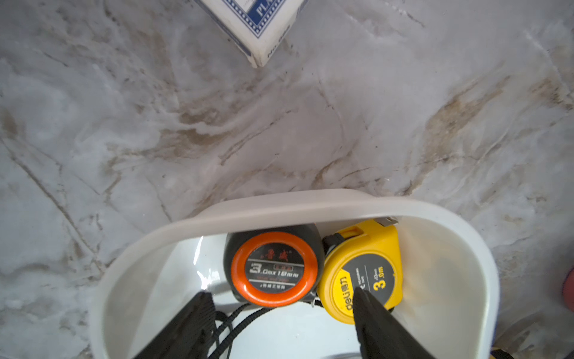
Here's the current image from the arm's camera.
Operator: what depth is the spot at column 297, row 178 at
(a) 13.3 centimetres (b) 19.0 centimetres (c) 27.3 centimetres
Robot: a
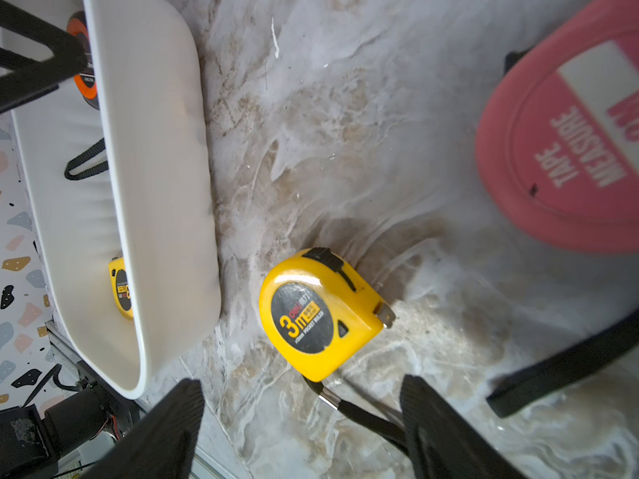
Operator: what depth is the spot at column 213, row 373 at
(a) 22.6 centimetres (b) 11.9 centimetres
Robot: a
